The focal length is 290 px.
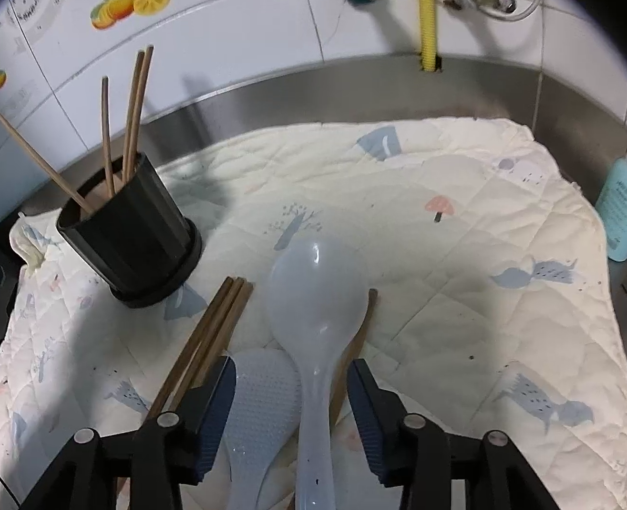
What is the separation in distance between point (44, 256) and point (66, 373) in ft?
0.954

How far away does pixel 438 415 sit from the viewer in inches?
5.63

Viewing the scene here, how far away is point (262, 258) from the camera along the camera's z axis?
250 mm

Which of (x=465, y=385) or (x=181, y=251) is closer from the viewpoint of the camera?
(x=465, y=385)

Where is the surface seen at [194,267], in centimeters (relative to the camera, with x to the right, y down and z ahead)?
(-11.1, 1.0, 26.0)

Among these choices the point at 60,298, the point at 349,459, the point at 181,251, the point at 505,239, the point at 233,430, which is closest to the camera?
the point at 349,459

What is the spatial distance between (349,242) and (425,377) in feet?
0.409

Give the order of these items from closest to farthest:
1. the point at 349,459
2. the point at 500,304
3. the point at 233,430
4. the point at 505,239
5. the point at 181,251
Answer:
the point at 349,459
the point at 233,430
the point at 500,304
the point at 505,239
the point at 181,251

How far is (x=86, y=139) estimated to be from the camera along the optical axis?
11.34 inches

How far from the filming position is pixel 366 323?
0.192 m

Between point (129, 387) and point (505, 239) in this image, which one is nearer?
point (129, 387)

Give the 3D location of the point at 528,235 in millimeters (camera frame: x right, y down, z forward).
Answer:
(191, -23, 208)

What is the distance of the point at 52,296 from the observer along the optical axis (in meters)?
0.282

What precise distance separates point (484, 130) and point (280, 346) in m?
0.329

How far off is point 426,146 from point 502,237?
13.4 centimetres

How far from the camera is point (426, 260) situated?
21.8 centimetres

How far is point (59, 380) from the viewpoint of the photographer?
196 millimetres

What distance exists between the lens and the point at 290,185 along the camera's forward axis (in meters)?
0.307

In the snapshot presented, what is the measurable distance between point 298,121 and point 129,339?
11.27 inches

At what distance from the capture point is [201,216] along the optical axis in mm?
308

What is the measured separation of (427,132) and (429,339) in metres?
0.230

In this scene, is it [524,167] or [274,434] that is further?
[524,167]

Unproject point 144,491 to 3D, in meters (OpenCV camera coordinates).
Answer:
(-0.037, 0.051, 0.040)
